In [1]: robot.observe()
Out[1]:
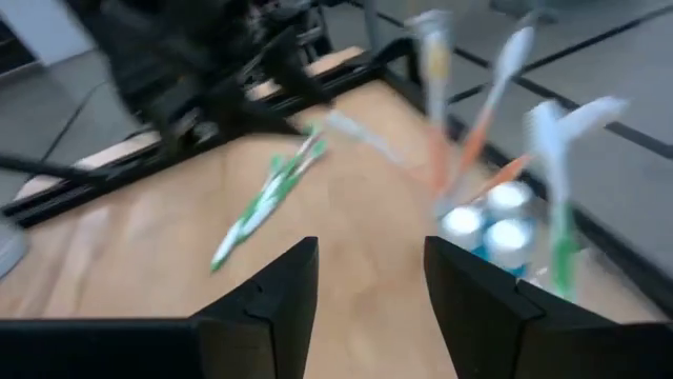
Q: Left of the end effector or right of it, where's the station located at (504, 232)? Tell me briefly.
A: I'm going with right.
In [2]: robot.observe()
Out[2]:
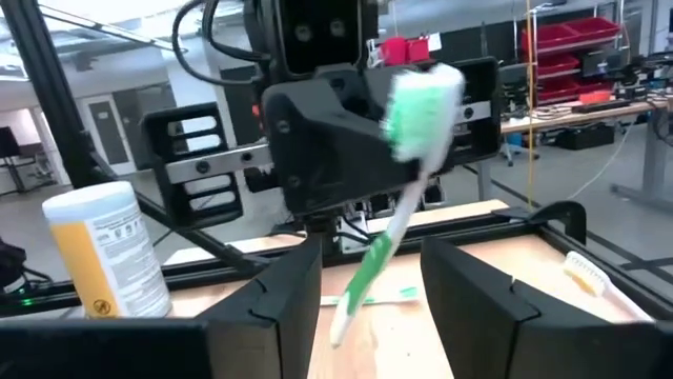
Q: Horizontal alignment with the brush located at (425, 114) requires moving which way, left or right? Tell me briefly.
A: Hmm, right.
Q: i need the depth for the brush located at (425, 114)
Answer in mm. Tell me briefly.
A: 82 mm from the camera.
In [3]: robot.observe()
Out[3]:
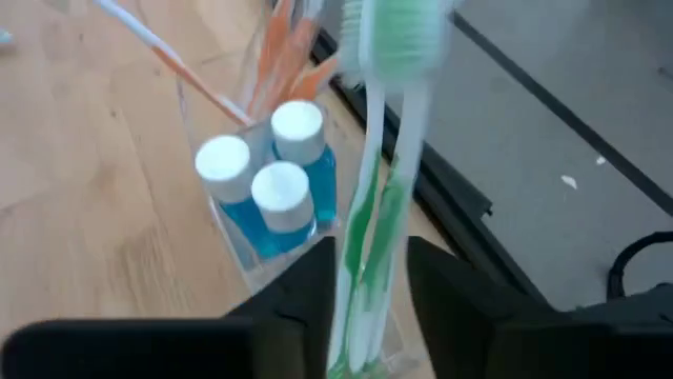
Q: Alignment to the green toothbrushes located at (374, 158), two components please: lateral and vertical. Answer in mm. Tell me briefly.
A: Translate 2 mm right and 25 mm up.
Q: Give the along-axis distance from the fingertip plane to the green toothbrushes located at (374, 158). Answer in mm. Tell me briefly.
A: 16 mm in the pointing direction.
